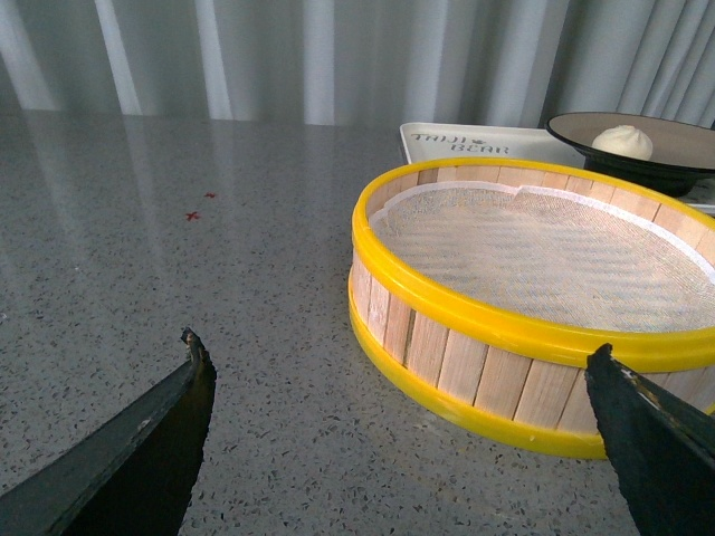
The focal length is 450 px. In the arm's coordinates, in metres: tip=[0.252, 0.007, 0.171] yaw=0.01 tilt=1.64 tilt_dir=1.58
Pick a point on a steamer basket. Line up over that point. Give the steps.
Steamer basket: at (499, 371)
Going straight down, the gripper lands: below the image
Error right in the image ≈ 0.054 m
Error up in the image ≈ 0.068 m
Image right, in the arm's axes = (cos(yaw), sin(yaw)) = (cos(0.01), sin(0.01)) = (1.000, 0.010)
Image up, in the arm's axes = (-sin(yaw), cos(yaw)) = (-0.010, 1.000)
Move = error right · image right + error up · image up = 0.054 · (1.000, 0.010) + 0.068 · (-0.010, 1.000) = (0.053, 0.069) m
Target = tip + move = (0.252, 0.007) + (0.053, 0.069) = (0.305, 0.076) m
Distance to move = √(0.053² + 0.069²) = 0.087 m
Lined up to begin with (within 0.02 m)? 0.087 ≥ 0.02, so no
